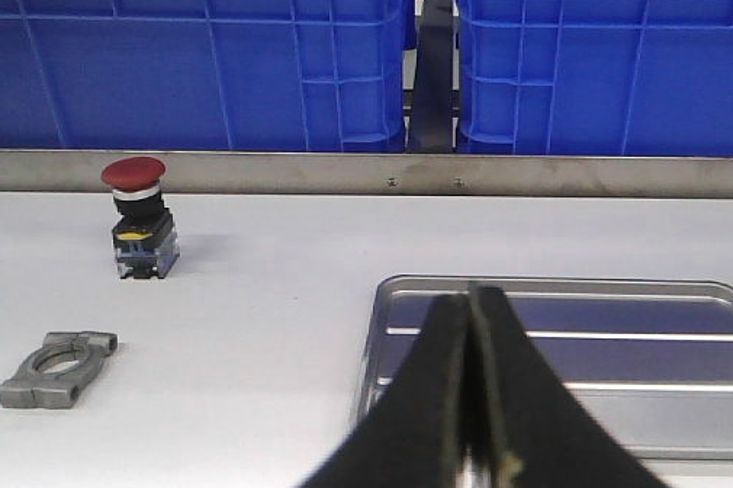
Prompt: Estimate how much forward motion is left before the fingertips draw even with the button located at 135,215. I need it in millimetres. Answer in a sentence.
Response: Measured along the approach axis, the fingertips are short of the button located at 135,215 by 326 mm.

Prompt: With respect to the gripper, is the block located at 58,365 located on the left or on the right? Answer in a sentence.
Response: Relative to the gripper, the block located at 58,365 is on the left.

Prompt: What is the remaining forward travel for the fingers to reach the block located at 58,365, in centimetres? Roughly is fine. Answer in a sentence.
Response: Only counting the approach direction, the block located at 58,365 is forward of the fingertip plane by 24 cm.

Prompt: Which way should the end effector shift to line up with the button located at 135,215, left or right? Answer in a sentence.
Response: To grasp the button located at 135,215, the jaws have to slide left.

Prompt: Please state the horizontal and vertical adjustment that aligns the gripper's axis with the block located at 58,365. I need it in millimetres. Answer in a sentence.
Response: The sideways and vertical offset from the gripper's axis to the block located at 58,365 is 227 mm left and 183 mm down.

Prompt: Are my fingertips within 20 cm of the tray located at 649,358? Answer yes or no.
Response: no

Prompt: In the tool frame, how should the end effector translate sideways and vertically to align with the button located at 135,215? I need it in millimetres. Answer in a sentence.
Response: The sideways and vertical offset from the gripper's axis to the button located at 135,215 is 214 mm left and 134 mm down.

